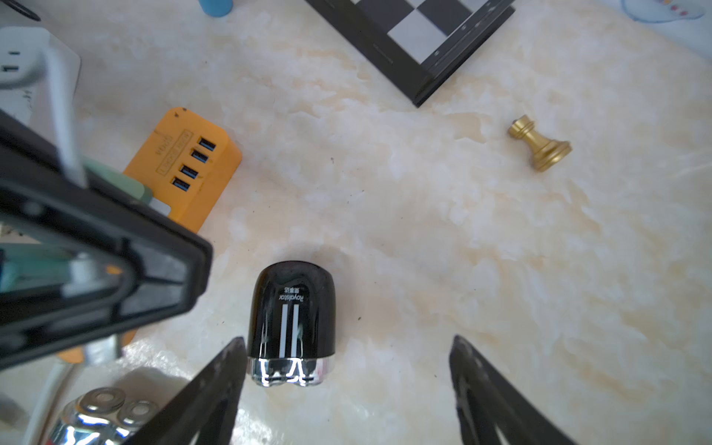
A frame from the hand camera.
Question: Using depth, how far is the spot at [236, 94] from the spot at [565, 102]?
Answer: 0.322 metres

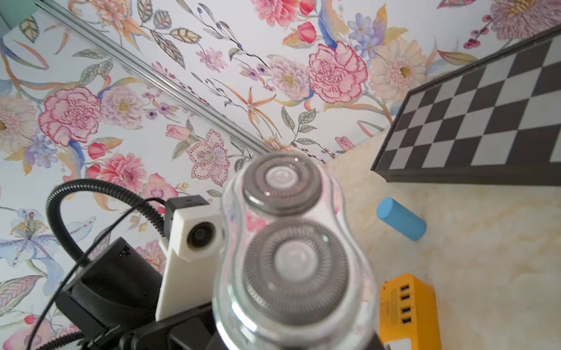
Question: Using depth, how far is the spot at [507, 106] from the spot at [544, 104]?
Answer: 0.036 metres

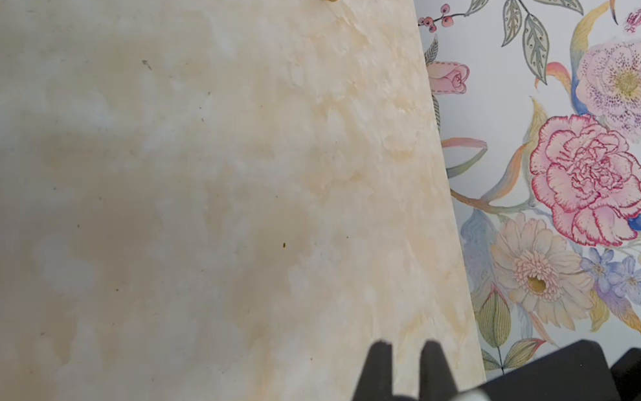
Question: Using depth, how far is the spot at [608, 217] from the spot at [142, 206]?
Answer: 0.506 metres

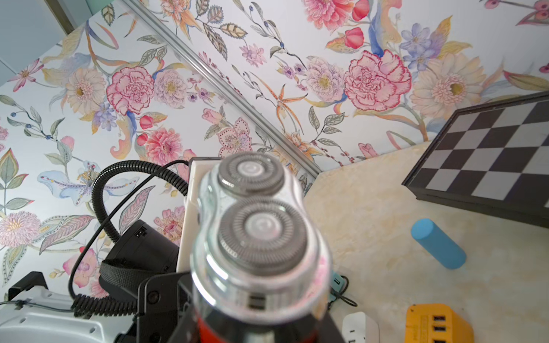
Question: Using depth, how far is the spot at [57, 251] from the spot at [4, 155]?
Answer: 0.280 metres

